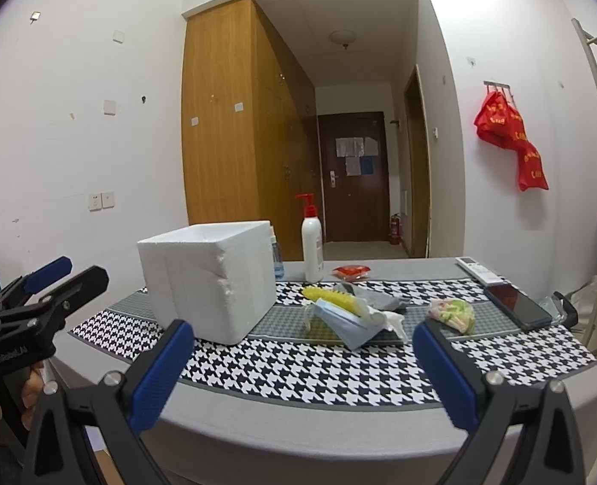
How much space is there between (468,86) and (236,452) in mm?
1780

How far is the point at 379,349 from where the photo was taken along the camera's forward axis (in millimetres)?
326

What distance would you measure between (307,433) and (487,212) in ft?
5.038

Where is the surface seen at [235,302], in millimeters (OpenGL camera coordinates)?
(-90, -84, -359)

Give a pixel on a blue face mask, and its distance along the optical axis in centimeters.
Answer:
(345, 326), 33.1 centimeters

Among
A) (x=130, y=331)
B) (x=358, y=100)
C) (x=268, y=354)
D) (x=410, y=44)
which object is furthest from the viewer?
(x=358, y=100)

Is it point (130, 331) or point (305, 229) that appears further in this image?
point (305, 229)

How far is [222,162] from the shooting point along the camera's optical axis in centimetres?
167.1

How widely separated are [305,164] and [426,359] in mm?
3099

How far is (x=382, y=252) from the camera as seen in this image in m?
3.462

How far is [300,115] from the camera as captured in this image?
2.807m

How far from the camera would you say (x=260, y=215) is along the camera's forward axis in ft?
5.619

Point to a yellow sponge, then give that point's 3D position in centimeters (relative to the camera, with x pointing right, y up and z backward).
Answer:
(335, 298), at (5.0, -7.7, -35.2)

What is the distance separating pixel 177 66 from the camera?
1.507 meters

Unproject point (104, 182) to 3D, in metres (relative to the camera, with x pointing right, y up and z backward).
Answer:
(-1.035, 0.326, -1.087)

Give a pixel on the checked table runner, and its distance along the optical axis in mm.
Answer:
(302, 366), 311 mm

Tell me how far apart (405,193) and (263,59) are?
2.458 meters

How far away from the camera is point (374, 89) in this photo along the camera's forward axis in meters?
3.519

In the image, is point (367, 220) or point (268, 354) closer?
point (268, 354)

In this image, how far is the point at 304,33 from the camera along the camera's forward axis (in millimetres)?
2057
